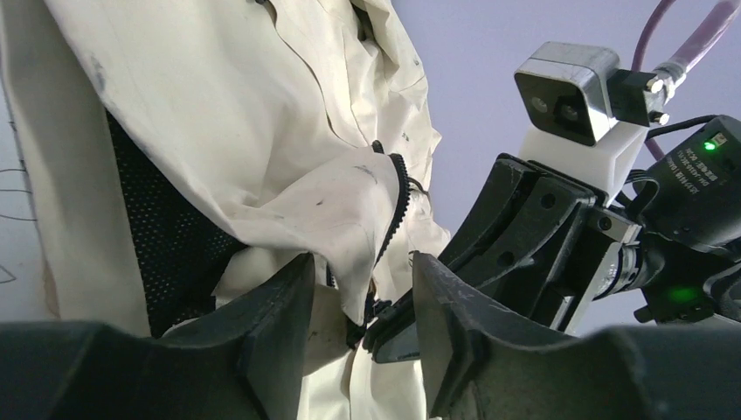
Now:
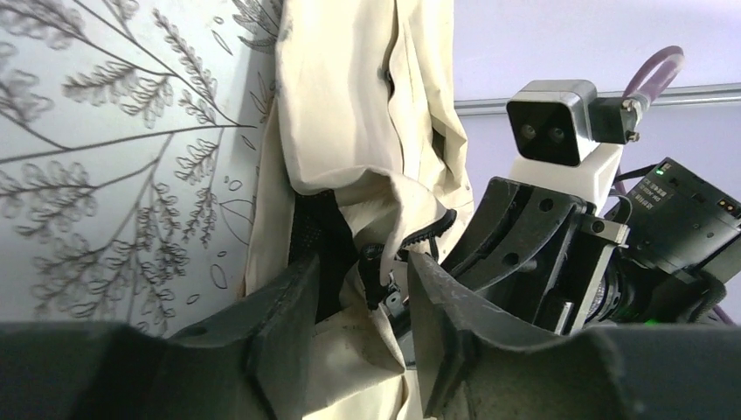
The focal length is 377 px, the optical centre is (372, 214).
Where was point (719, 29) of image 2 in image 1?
out of view
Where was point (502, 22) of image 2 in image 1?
out of view
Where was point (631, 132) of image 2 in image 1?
moved
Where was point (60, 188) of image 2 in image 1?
out of view
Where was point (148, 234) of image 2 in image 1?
out of view
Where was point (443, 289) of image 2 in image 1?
on the gripper
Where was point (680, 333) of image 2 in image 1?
on the gripper
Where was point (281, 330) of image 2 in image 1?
on the gripper
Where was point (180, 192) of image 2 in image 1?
out of view
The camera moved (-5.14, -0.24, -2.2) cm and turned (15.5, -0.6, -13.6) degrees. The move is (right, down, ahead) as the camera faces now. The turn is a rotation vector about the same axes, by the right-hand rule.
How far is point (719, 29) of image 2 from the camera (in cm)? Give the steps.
In image 1: out of view, so can't triangulate
Estimated depth ≈ 58.8 cm
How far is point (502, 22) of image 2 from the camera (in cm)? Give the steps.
In image 1: out of view, so can't triangulate
Estimated depth ≈ 58.7 cm
